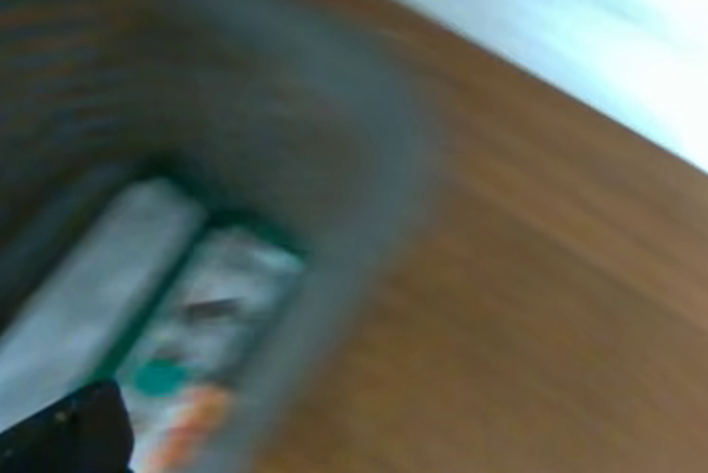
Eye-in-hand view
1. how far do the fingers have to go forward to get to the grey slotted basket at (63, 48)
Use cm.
32.6 cm
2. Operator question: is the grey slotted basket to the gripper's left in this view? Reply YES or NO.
YES
